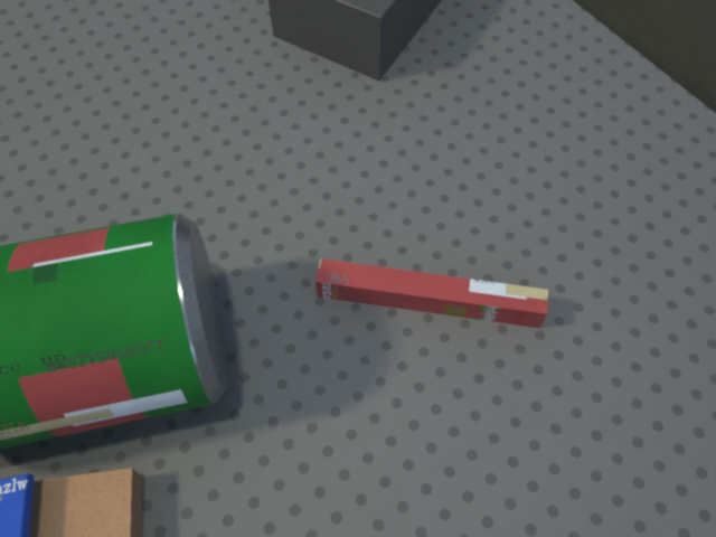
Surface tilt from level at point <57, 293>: 6 degrees
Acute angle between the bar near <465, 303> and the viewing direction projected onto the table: 80 degrees
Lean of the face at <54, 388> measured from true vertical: 35 degrees
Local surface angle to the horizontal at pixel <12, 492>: 15 degrees
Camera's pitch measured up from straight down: 29 degrees
